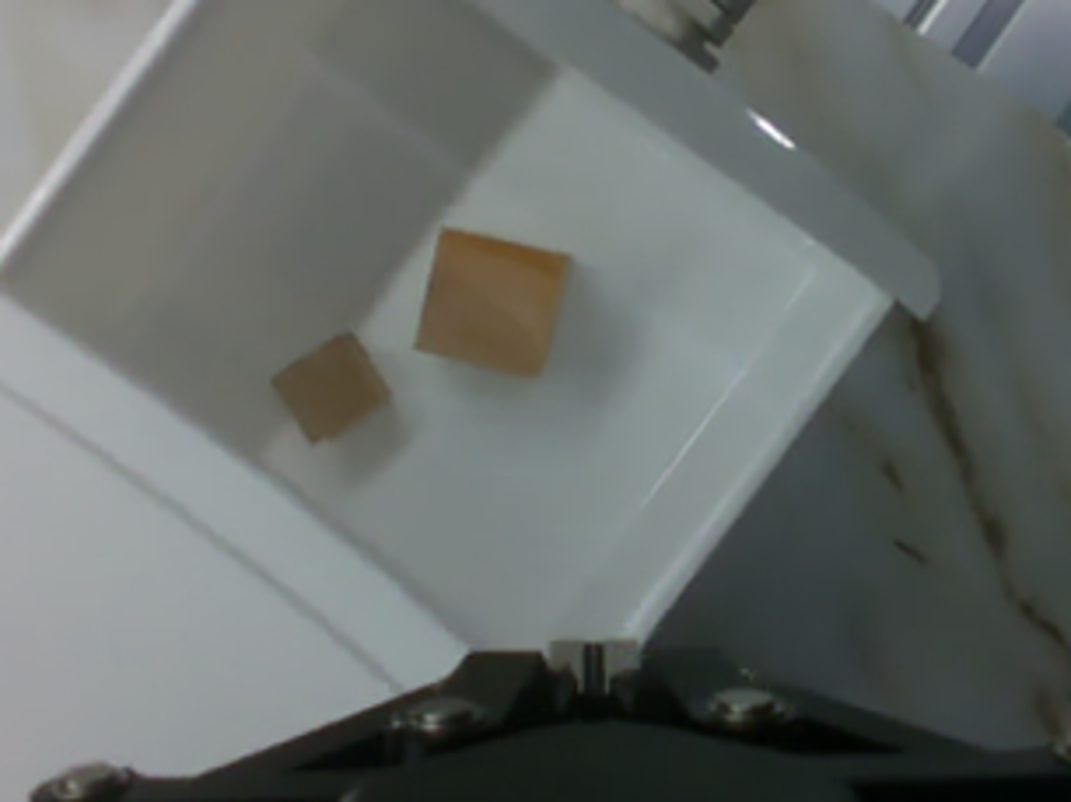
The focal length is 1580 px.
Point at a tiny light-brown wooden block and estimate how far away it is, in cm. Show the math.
Location: (498, 281)
Edges: (427, 289), (554, 318)
Size in the image = sqrt((554 - 427)**2 + (318 - 289)**2) = 130 px
Actual size ~ 3.0 cm
Distance from the camera = focal length * actual size / size in the image = 1580 * 3.0 / 130 = 36.5 cm
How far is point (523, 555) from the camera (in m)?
0.393
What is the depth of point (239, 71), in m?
0.369
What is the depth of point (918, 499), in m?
0.500
